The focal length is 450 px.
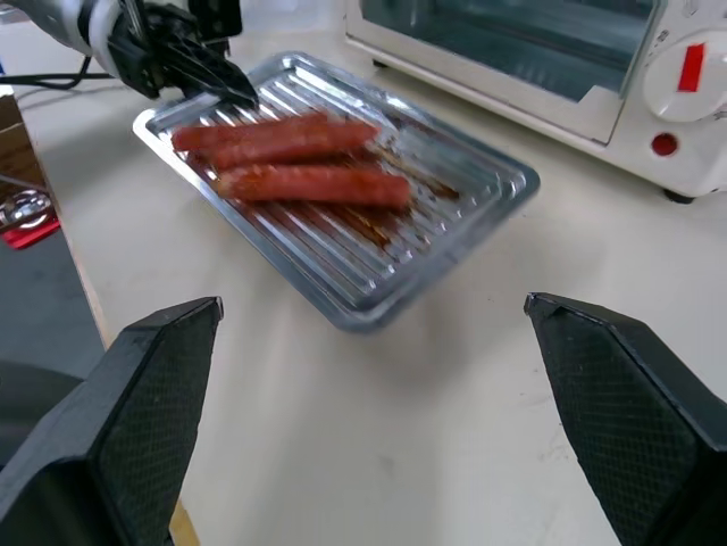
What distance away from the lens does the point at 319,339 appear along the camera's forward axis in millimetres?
228

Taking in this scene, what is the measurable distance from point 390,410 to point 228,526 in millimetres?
80

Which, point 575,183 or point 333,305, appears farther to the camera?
point 575,183

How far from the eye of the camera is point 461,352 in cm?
21.8

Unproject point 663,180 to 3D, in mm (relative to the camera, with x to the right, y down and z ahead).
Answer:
(188, -57, 272)

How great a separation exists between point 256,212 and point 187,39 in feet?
0.482

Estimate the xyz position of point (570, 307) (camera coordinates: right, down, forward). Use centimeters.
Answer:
(4.2, 0.7, 8.7)

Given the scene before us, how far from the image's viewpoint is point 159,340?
0.072m

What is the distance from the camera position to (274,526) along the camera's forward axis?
17.3 centimetres

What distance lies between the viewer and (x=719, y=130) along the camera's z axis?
0.239m

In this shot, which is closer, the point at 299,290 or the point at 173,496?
the point at 173,496

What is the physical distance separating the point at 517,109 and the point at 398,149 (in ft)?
0.302

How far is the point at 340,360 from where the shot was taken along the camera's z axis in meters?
0.219

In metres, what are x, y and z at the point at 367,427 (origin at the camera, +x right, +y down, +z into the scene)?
(0.004, 0.068, 0.198)

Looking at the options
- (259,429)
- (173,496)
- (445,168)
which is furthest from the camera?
(445,168)

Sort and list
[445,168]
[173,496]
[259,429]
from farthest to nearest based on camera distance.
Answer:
[445,168], [259,429], [173,496]

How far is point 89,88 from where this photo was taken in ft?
1.383

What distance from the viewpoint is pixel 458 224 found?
0.255 m

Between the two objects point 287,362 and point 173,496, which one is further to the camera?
point 287,362

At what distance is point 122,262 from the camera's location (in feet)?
0.888

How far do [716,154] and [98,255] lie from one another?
36.6 centimetres

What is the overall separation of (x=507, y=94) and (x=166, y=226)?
9.82 inches
